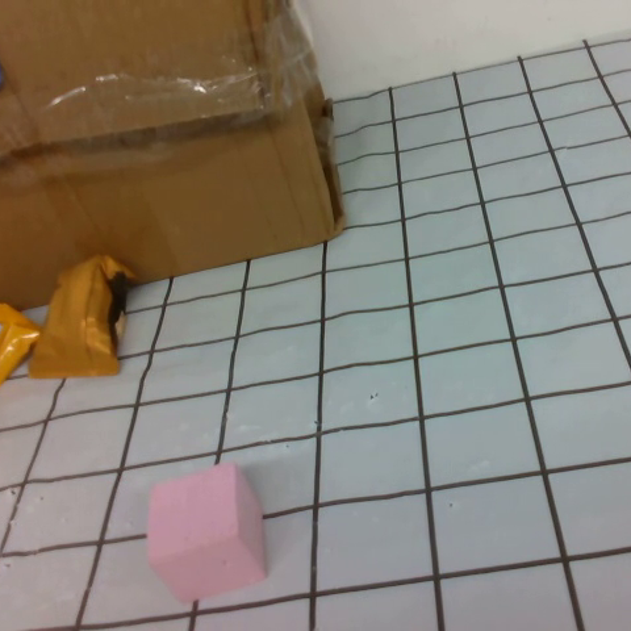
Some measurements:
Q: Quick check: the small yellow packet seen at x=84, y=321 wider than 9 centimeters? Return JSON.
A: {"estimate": false}
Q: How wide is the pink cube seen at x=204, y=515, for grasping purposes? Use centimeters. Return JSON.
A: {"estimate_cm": 5.2}
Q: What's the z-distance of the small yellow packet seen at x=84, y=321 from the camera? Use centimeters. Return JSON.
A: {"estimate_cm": 43.2}
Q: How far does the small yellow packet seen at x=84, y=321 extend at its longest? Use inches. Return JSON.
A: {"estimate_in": 2.6}
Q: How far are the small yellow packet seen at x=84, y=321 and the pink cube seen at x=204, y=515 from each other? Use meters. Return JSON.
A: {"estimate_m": 0.160}
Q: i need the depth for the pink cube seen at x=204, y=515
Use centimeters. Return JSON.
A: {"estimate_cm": 32.6}
